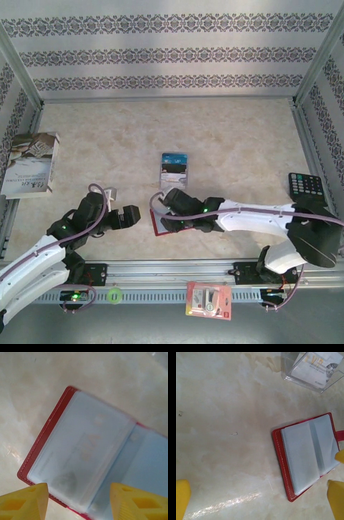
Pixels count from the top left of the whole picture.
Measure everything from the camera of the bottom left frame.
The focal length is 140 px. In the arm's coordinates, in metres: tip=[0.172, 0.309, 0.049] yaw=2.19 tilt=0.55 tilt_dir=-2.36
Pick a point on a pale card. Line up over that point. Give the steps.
Pale card: pixel (68, 464)
Going straight down, the gripper lands at: (82, 479)
Offset right in the picture ≈ -0.013 m
Offset up in the picture ≈ 0.014 m
Picture right, in the arm's axes = (cos(yaw), sin(yaw)) = (cos(2.19), sin(2.19)) = (-0.580, 0.814)
Picture up, in the arm's axes = (-sin(yaw), cos(yaw)) = (-0.814, -0.580)
Move = offset right · picture right + offset up · picture up = -0.013 · (-0.580, 0.814) + 0.014 · (-0.814, -0.580) = (-0.004, -0.019) m
New position = tip + move = (0.172, 0.309) + (-0.004, -0.019) = (0.168, 0.290) m
Length of the move = √((-0.004)² + (-0.019)²) = 0.019 m
Lined up to begin with (within 0.02 m)? 0.019 < 0.02, so yes
